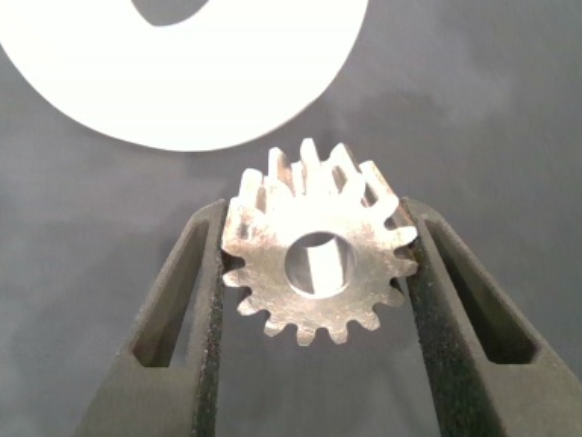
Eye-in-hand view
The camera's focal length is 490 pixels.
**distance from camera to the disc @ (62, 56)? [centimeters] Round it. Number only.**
19

